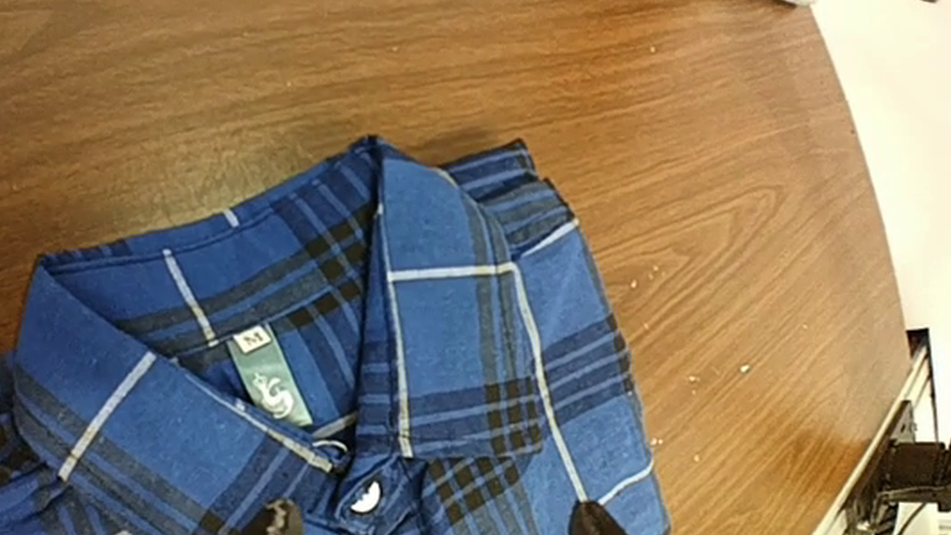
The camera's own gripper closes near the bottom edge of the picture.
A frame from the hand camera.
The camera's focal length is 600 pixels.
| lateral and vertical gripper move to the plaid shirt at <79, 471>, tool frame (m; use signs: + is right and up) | [-0.102, -0.039] |
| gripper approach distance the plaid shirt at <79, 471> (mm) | 38 |
